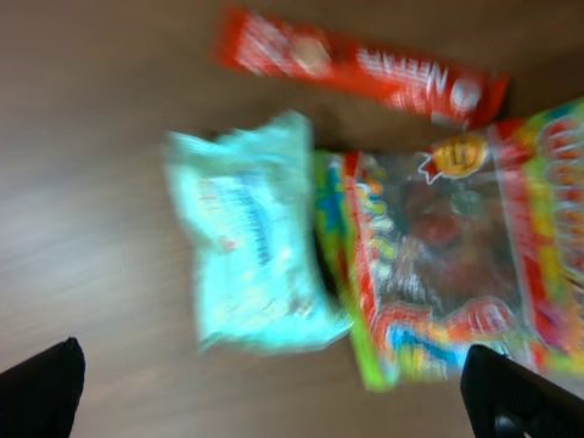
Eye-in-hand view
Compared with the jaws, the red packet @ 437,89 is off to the right.
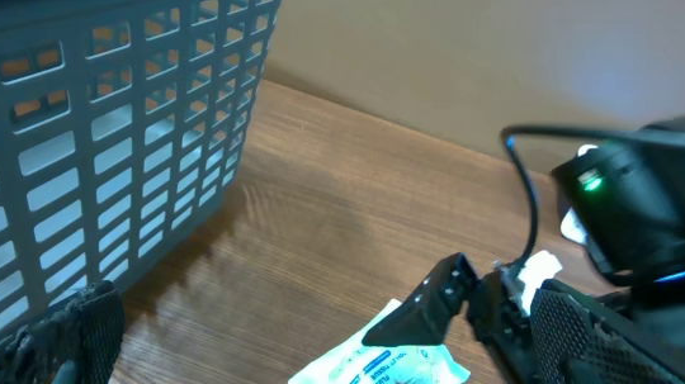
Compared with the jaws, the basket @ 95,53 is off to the left.
